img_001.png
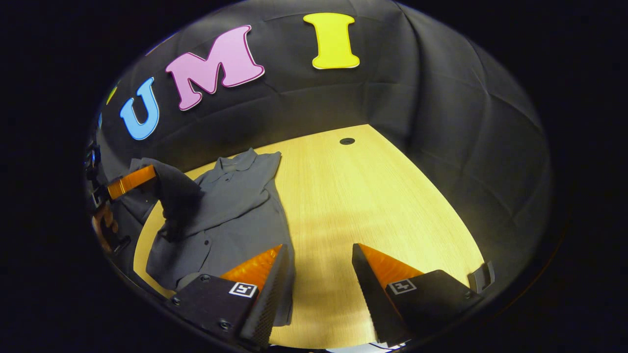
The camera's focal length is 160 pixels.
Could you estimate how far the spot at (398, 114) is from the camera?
50.8 cm
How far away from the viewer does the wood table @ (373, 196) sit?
30.9 cm
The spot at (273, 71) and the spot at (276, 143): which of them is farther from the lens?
the spot at (276, 143)
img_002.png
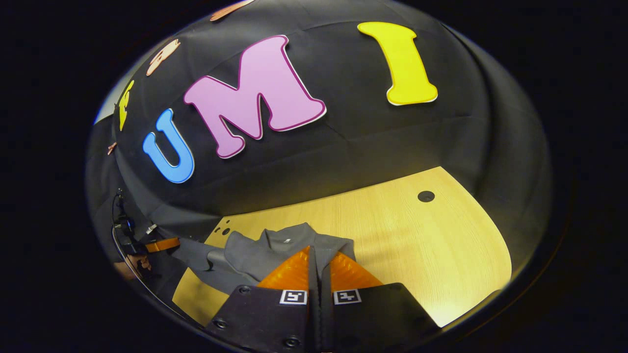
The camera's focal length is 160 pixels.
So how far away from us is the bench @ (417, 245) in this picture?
26.8 cm
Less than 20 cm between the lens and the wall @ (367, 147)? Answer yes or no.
no
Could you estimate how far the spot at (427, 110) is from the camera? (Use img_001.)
38.9 cm
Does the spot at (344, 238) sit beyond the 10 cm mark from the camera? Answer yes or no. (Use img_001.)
yes
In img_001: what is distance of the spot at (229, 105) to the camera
43.5 cm
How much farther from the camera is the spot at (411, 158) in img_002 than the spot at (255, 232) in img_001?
13.9 cm
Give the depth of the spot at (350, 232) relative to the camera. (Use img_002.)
39.9 cm
